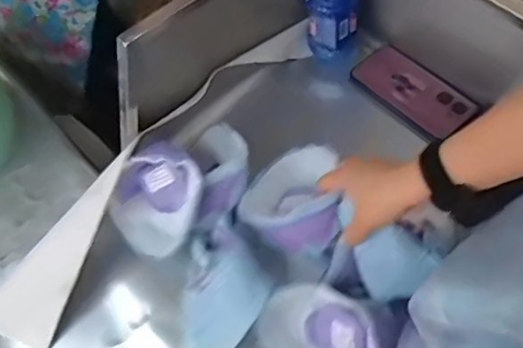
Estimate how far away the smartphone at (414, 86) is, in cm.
72.8
